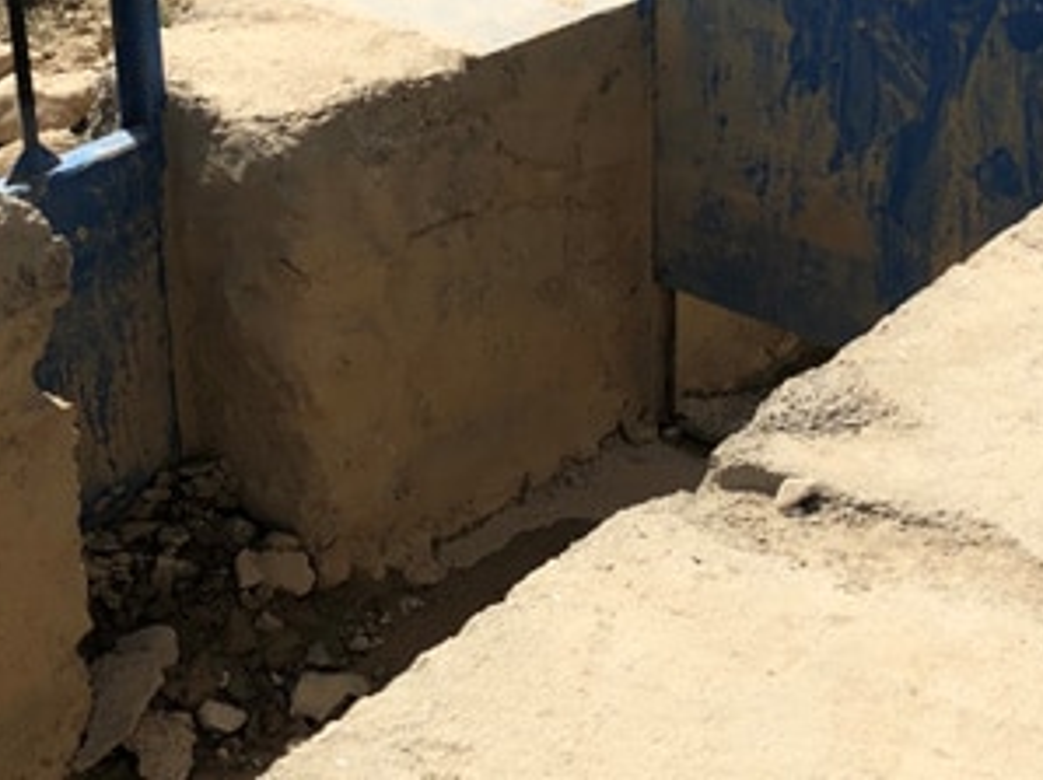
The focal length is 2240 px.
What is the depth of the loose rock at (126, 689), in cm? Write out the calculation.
Edges: (167, 625), (76, 773)
Real size ≈ 34.3 cm
Apparent size = √((167 − 76)² + (773 − 625)²) = 174 px
Distance from the camera = focal length × real size ÷ apparent size = 2240 × 34.3 ÷ 174 = 441.6 cm
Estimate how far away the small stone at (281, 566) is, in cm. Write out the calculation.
Edges: (234, 570), (316, 571)
Real size ≈ 17.2 cm
Apparent size = √((316 − 234)² + (571 − 570)²) = 82 px
Distance from the camera = focal length × real size ÷ apparent size = 2240 × 17.2 ÷ 82 = 469.9 cm
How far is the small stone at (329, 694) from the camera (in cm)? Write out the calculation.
Edges: (290, 691), (369, 691)
Real size ≈ 15.9 cm
Apparent size = 369 − 290 = 79 px
Distance from the camera = focal length × real size ÷ apparent size = 2240 × 15.9 ÷ 79 = 450.8 cm
